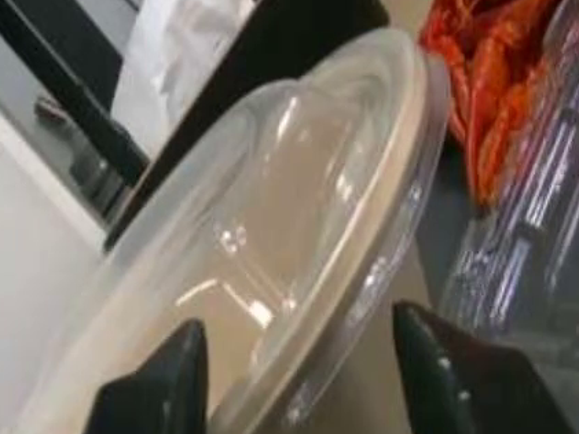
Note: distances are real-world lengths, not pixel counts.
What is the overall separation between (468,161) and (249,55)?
9.48 inches

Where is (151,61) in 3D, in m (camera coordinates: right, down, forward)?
(-0.099, -0.083, 0.483)

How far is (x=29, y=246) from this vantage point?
0.47 metres

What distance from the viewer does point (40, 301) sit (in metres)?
0.48

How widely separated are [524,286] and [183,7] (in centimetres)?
35.8

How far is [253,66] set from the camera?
44.2 cm

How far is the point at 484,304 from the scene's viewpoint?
18.8 centimetres

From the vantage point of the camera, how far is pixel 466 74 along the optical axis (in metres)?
0.24

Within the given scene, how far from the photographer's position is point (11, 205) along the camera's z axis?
0.47 m

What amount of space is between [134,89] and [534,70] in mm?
327

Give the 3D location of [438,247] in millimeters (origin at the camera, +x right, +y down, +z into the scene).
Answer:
(51, 9, 237)

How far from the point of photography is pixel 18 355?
47.2cm

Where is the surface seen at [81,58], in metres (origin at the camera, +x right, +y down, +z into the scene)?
(-0.205, -0.116, 0.660)

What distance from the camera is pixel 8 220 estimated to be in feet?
1.53

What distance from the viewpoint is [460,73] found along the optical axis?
247mm
